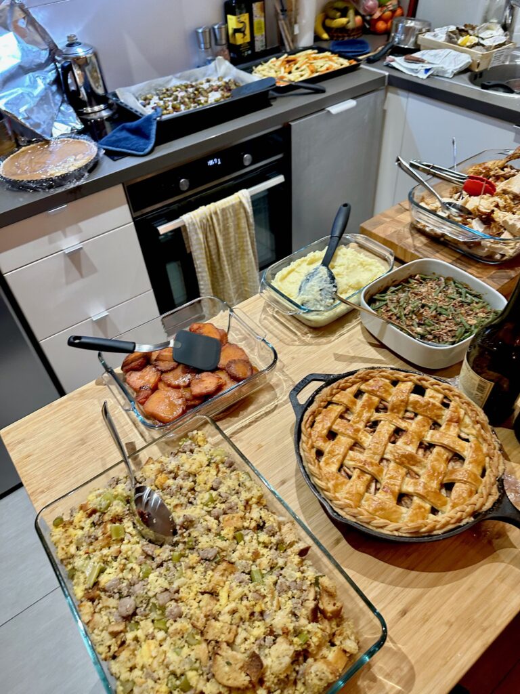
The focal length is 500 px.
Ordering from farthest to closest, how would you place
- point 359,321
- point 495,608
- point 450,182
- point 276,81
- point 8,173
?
point 276,81, point 8,173, point 450,182, point 359,321, point 495,608

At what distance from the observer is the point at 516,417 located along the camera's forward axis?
2.91ft

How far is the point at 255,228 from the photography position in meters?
2.15

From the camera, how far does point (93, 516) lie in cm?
77

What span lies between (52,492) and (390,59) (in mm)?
2235

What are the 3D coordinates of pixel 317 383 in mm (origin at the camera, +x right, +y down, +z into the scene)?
(116, 74, 990)

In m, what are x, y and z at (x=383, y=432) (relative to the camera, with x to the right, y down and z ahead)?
(0.20, 0.14, 0.81)

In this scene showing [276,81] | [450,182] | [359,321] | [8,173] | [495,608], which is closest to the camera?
[495,608]

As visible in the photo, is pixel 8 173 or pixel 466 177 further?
pixel 8 173

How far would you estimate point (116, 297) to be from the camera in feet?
6.15

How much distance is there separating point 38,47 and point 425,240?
58.7 inches

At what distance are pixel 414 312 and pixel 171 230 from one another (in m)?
1.08

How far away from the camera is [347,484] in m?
0.75

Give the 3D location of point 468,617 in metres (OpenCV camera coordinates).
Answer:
(0.28, 0.37, 0.67)

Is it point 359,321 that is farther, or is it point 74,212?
point 74,212

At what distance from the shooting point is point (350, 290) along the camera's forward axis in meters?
1.13

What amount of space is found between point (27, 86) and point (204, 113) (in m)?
0.61

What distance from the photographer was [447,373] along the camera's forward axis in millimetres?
987

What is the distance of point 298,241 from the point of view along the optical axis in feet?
7.63

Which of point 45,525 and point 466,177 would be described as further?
point 466,177

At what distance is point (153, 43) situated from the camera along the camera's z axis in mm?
2064

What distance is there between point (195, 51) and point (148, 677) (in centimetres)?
235

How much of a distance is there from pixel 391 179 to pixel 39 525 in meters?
2.23
